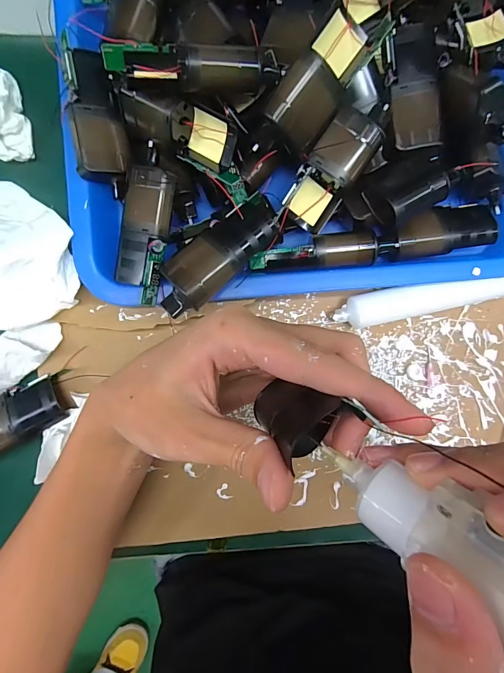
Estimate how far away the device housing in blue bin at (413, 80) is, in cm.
24.9
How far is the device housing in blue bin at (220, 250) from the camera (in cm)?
24.3
